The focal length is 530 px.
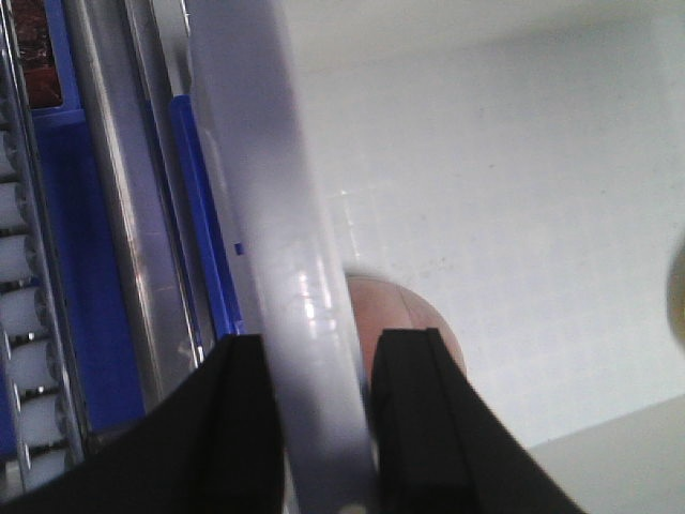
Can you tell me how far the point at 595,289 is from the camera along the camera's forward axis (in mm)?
337

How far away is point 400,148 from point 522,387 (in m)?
0.16

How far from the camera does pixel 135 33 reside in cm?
30.9

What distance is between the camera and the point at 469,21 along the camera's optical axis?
287 millimetres

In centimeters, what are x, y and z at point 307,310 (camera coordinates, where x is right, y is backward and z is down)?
(-0.3, -8.4, 1.2)

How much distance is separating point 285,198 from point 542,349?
0.29 metres

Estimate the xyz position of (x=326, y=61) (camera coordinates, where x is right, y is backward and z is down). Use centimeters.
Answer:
(-0.1, -29.6, -9.7)

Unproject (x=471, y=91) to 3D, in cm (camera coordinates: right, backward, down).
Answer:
(8.4, -31.3, -8.5)

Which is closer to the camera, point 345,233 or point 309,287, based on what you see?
point 309,287

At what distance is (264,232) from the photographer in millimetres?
84

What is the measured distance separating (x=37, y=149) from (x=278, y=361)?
1.119ft

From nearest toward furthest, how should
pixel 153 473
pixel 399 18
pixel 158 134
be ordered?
pixel 153 473, pixel 399 18, pixel 158 134

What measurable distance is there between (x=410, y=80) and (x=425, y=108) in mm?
20

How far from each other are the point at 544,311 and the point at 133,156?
285mm

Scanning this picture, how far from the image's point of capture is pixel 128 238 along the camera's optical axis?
350 millimetres

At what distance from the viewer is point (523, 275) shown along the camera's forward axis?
1.064 ft

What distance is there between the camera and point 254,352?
3.92 inches

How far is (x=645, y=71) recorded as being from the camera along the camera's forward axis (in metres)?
0.34

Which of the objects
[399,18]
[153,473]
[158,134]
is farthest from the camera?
[158,134]

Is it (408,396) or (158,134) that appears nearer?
(408,396)

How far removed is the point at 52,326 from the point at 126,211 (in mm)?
87

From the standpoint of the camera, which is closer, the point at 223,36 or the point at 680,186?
the point at 223,36

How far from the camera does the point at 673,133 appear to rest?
35.5 centimetres
